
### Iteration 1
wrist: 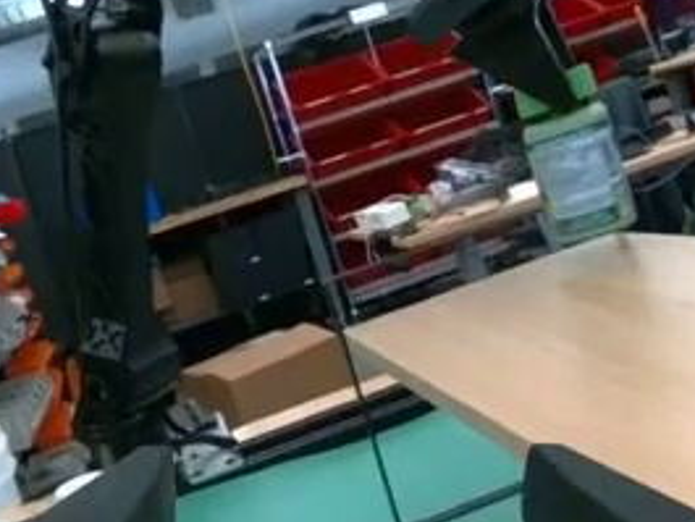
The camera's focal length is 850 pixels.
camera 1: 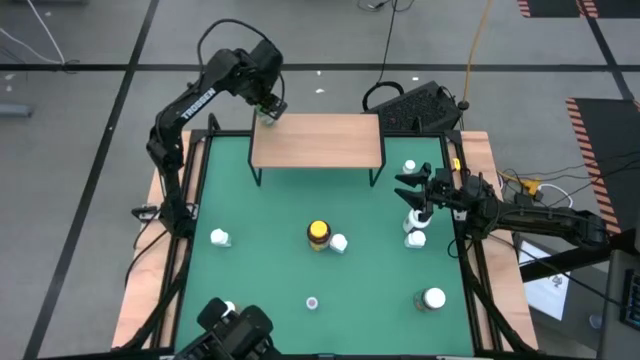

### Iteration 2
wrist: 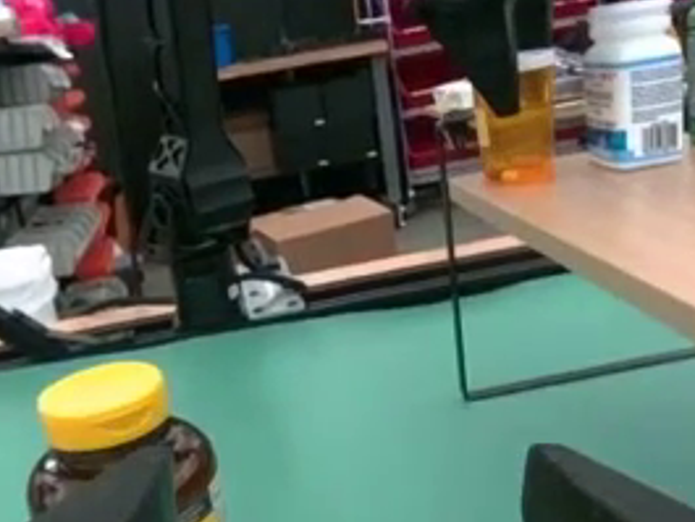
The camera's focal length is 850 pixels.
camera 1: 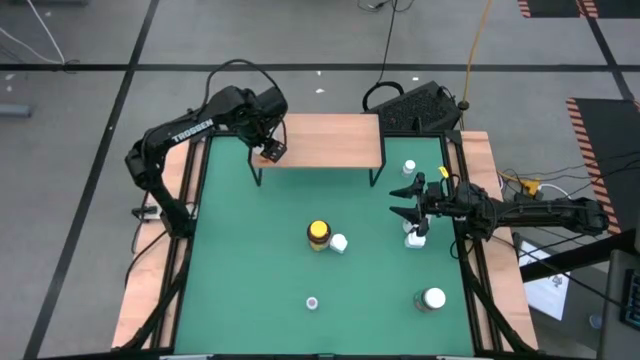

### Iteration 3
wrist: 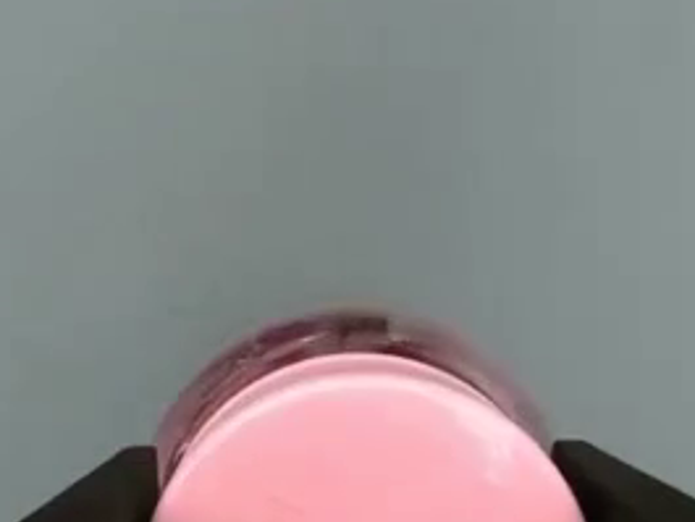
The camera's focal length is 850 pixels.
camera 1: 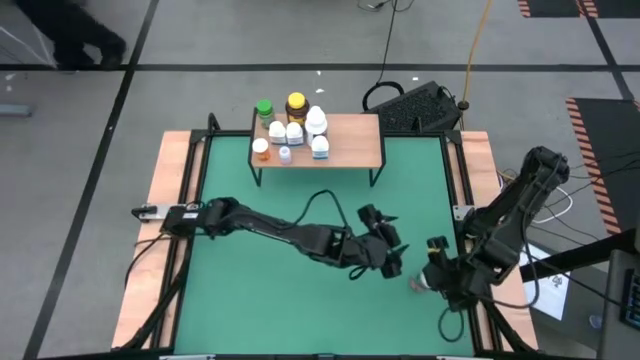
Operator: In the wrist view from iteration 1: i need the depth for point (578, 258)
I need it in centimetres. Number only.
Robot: 52
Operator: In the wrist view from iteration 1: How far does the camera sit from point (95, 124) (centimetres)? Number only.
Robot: 62
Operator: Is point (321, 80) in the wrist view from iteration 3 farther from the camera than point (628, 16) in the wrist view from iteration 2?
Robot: No
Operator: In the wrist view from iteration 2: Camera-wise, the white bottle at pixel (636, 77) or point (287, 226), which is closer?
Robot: white bottle at pixel (636, 77)
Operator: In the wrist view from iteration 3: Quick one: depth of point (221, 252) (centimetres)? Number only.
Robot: 23
